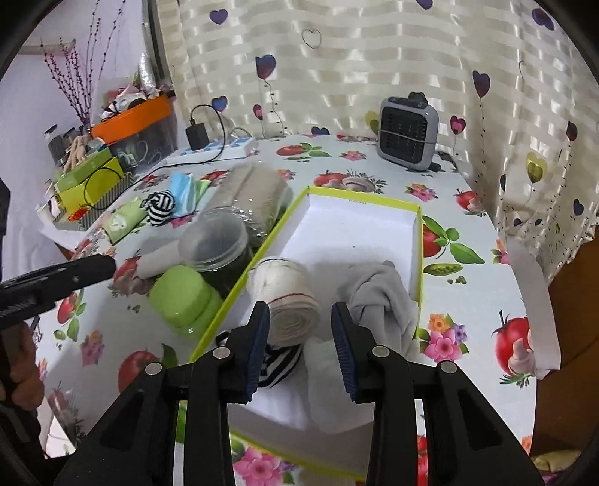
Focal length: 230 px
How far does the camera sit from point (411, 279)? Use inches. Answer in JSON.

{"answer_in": 8.3}

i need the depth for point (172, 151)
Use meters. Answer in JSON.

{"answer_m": 0.667}

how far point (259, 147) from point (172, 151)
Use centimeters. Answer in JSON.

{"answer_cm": 38.0}

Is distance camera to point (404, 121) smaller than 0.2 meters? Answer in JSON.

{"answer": false}

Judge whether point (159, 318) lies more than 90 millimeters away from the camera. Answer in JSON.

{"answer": true}

